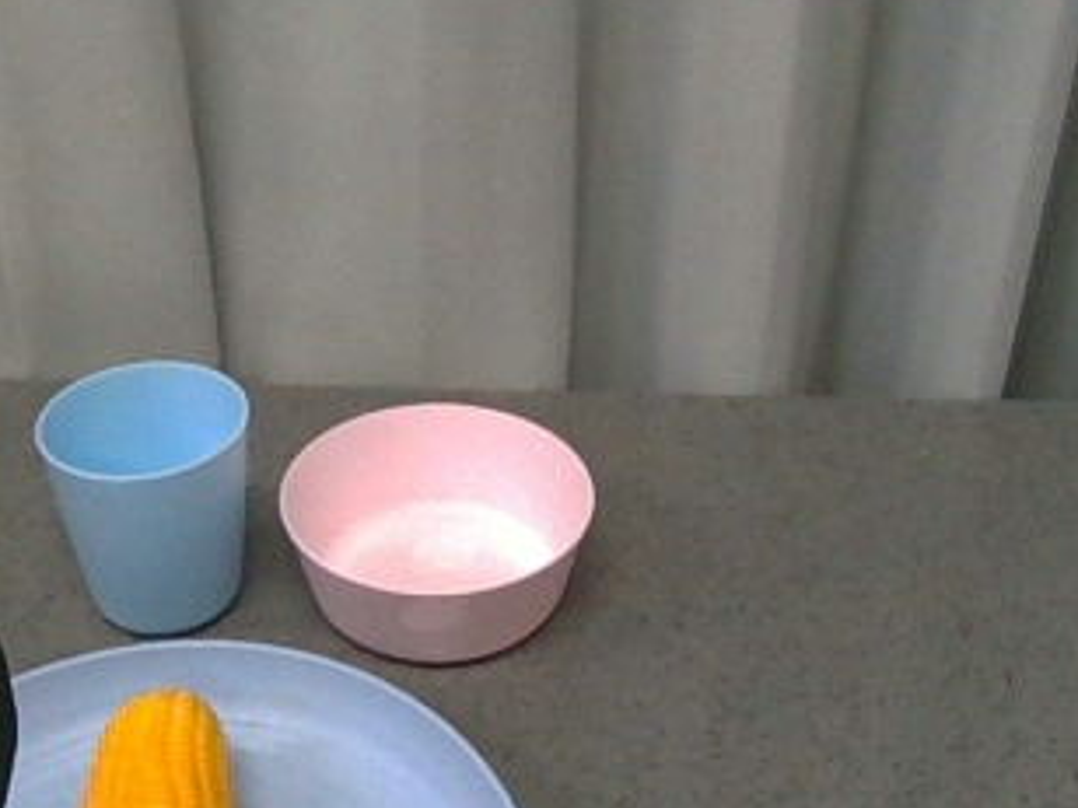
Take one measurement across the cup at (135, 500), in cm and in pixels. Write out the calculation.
True span: about 6.7 cm
Edges: (57, 500), (246, 500)
Span in the image = 246 - 57 = 189 px
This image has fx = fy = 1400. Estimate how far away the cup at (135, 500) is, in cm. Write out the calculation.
Depth = focal length * true span / span in the image = 1400 * 6.7 / 189 = 49.6 cm
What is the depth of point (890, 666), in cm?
50.7
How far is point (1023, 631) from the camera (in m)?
0.523
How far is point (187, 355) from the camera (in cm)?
67.8
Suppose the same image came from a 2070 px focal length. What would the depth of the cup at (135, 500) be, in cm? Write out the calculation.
Depth = focal length * true span / span in the image = 2070 * 6.7 / 189 = 73.4 cm
